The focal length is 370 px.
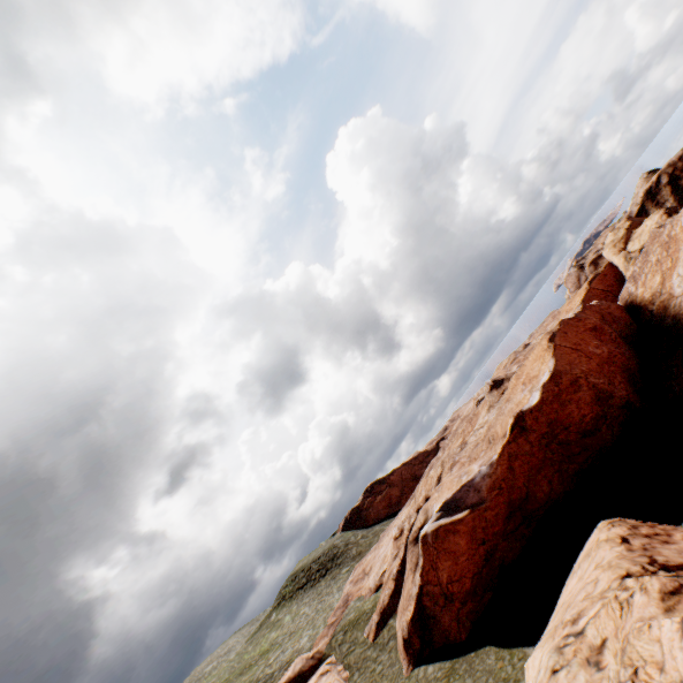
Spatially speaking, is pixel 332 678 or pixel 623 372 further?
pixel 623 372

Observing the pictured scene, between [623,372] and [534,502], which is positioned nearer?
[534,502]

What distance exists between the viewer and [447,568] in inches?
913

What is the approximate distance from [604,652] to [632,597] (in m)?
2.01

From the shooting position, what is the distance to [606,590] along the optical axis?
1360 centimetres

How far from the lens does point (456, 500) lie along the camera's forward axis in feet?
85.1

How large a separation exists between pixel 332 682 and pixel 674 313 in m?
41.9

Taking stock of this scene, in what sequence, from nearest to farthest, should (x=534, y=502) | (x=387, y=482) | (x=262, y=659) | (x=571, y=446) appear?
(x=534, y=502)
(x=571, y=446)
(x=262, y=659)
(x=387, y=482)

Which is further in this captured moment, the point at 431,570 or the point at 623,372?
the point at 623,372

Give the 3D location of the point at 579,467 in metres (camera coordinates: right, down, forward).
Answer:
(17.99, 9.54, 28.09)

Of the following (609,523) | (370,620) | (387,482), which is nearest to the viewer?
(609,523)

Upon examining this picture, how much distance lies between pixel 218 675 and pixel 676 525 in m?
58.2

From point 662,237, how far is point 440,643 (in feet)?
142

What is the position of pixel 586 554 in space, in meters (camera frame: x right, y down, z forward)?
(11.74, 10.24, 17.78)

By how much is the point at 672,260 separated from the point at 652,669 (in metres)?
40.9

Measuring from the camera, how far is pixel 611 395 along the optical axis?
29.2 meters

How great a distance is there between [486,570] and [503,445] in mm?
8163

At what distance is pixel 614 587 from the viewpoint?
13.4m

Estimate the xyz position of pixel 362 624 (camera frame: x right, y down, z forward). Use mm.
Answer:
(1794, 24542, 31623)

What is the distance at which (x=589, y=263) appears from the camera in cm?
6998

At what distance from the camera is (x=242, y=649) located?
53.4 m

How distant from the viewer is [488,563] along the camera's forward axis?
2416 centimetres

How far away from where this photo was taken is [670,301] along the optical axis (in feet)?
119
